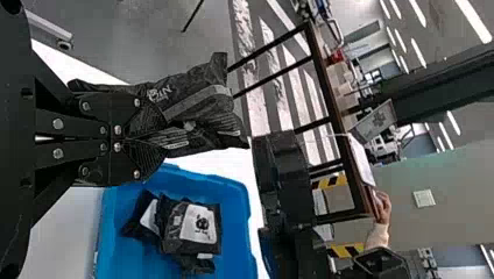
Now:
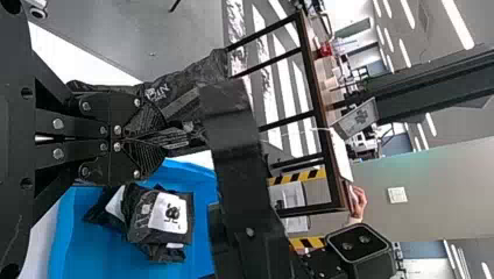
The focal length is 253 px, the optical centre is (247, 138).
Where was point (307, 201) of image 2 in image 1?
[328, 209]
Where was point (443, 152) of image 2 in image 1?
[469, 151]
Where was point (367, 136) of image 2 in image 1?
[386, 139]
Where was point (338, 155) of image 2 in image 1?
[358, 160]
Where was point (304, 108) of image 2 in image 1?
[319, 115]
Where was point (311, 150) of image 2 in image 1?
[329, 157]
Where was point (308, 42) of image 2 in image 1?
[318, 50]
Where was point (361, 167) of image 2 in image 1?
[383, 172]
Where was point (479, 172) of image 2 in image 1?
out of view
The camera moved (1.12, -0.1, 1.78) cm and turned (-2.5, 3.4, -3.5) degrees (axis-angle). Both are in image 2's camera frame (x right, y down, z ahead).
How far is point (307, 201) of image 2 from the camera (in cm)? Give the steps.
In image 1: (328, 209)
Lens distortion: small
Without the rotation = (328, 209) rotated by (2.5, -3.4, 3.5) degrees = (307, 200)
Shift in y = 200 - 201 = -1 px, too small to triangulate
Estimated depth: about 241.6 cm
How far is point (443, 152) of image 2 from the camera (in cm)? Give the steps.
In image 1: (469, 151)
Lens distortion: small
Without the rotation = (469, 151) rotated by (2.5, -3.4, 3.5) degrees = (442, 152)
Shift in x = 442 - 443 = -1 px, too small to triangulate
Estimated depth: about 190.4 cm
